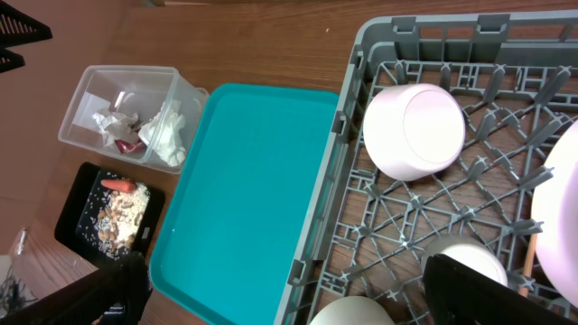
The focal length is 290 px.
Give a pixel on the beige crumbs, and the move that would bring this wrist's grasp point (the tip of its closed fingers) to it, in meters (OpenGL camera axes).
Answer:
[122,217], offset (-0.353, -0.085, -0.531)

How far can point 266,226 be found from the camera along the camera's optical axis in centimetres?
47.9

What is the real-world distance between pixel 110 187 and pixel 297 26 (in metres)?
0.53

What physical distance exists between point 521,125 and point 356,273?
279mm

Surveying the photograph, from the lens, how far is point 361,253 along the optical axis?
0.40 meters

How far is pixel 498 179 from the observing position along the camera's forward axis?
1.177 feet

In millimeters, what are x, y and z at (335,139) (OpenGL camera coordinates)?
(61, 27, -364)

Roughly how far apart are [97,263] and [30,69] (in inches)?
20.72

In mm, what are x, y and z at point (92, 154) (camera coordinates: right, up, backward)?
(-501, 16, -751)

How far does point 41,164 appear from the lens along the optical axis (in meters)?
0.80

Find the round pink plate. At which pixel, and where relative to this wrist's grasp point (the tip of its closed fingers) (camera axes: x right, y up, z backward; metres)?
[556, 199], offset (0.278, -0.004, -0.203)

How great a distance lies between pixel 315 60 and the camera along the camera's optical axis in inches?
20.83

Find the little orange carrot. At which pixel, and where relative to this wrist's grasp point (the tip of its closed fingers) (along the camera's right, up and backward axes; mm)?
(117, 186), offset (-368, -20, -541)

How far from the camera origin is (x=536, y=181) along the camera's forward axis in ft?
1.03

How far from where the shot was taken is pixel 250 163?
1.727 feet

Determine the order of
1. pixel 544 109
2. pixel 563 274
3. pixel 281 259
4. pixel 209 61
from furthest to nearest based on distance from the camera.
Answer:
pixel 209 61 > pixel 281 259 > pixel 544 109 > pixel 563 274

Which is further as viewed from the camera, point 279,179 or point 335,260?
point 279,179

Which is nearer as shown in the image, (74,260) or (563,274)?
(563,274)

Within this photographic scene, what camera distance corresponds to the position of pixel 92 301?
0.07 m

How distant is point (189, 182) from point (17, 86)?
54.9 cm
